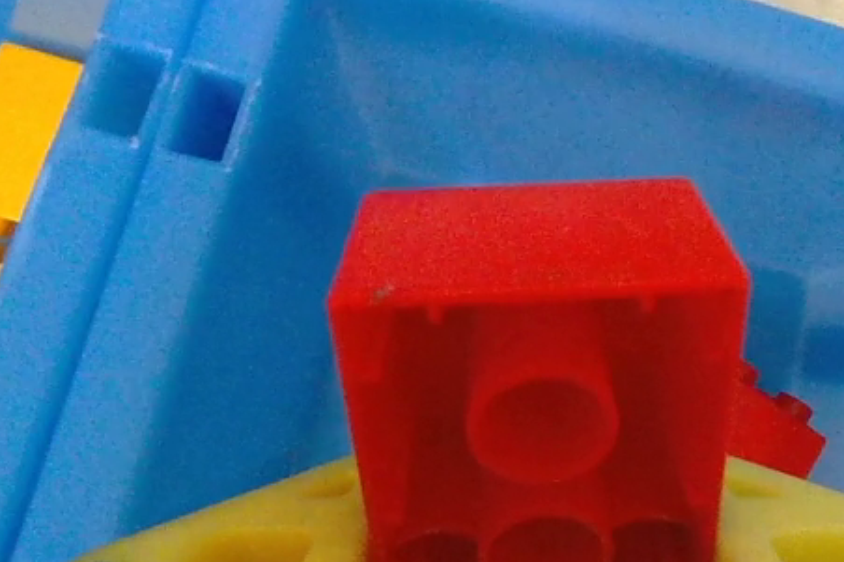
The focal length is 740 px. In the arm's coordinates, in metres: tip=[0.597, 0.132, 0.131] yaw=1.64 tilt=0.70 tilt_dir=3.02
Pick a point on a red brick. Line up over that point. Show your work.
Red brick: at (538, 378)
Going straight down, the gripper lands at: (540, 488)
Gap right in the image ~ -0.006 m
Gap up in the image ~ 0.013 m
Image right, in the arm's axes = (cos(yaw), sin(yaw)) = (cos(1.64), sin(1.64)) = (-0.069, 0.998)
Image up, in the arm's axes = (-sin(yaw), cos(yaw)) = (-0.998, -0.069)
Move = gap right * image right + gap up * image up = -0.006 * (-0.069, 0.998) + 0.013 * (-0.998, -0.069) = (-0.013, -0.007) m
New position = tip + move = (0.597, 0.132) + (-0.013, -0.007) = (0.584, 0.125) m
Distance to move = sqrt((-0.013)**2 + (-0.007)**2) = 0.015 m
Lined up before moving (within 0.02 m)? 0.015 < 0.02, so yes
